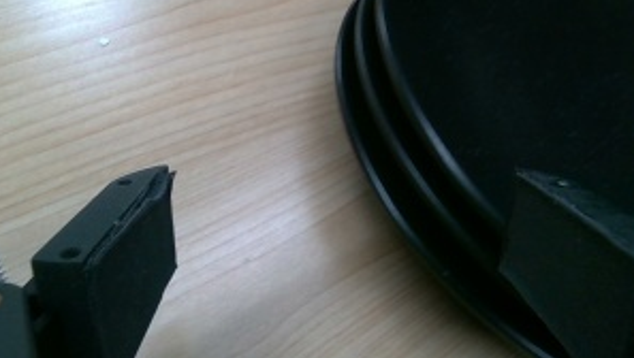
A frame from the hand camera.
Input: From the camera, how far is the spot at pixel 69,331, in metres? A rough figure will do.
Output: Approx. 0.07 m.
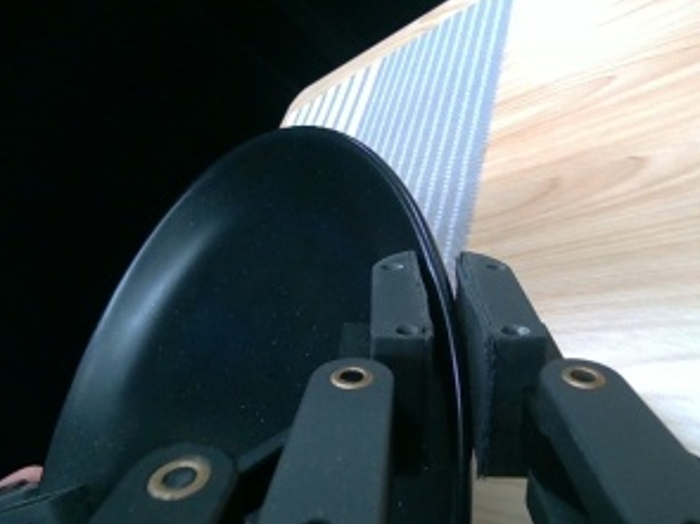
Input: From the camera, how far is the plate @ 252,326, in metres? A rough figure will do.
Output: Approx. 0.21 m.
